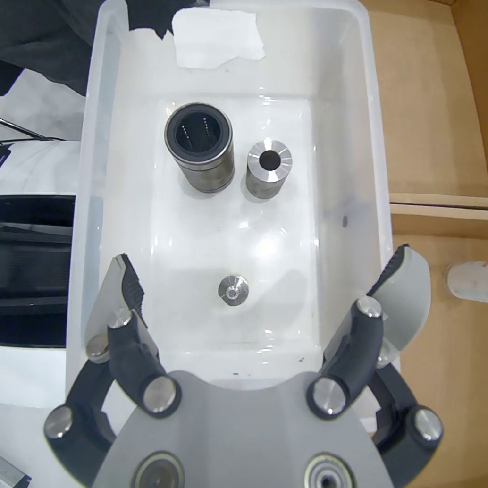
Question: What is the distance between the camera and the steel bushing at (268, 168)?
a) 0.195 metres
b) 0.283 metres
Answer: a) 0.195 metres

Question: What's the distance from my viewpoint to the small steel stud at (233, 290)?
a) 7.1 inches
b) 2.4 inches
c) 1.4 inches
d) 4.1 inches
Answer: a) 7.1 inches

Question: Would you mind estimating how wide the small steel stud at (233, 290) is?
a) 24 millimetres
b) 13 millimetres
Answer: a) 24 millimetres

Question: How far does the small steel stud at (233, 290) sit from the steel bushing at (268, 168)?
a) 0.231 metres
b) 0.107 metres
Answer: b) 0.107 metres

